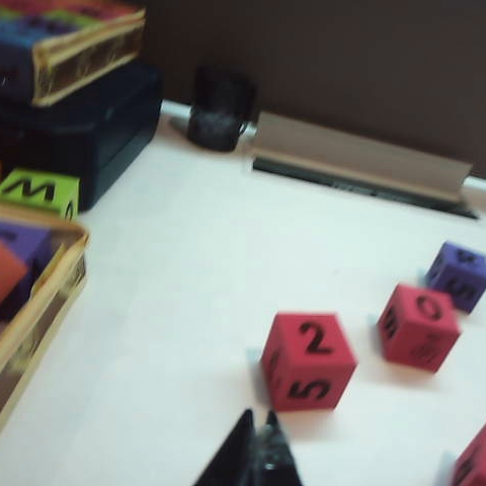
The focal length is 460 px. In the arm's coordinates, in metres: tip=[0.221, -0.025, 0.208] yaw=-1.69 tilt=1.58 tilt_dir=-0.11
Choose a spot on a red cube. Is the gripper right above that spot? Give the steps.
Red cube: pixel (308, 360)
Where the gripper would land: below the image
Offset right in the image ~ 0.044 m
Offset up in the image ~ 0.172 m
Image right, in the arm's axes = (cos(yaw), sin(yaw)) = (cos(-1.69), sin(-1.69)) = (-0.119, -0.993)
Image up, in the arm's axes = (-sin(yaw), cos(yaw)) = (0.993, -0.119)
Move = offset right * image right + offset up * image up = 0.044 * (-0.119, -0.993) + 0.172 * (0.993, -0.119) = (0.166, -0.064) m
Goal = tip + move = (0.221, -0.025) + (0.166, -0.064) = (0.387, -0.089) m
Distance to move = sqrt(0.166**2 + (-0.064)**2) = 0.178 m
Lined up (within 0.02 m)? 0.178 >= 0.02, so no
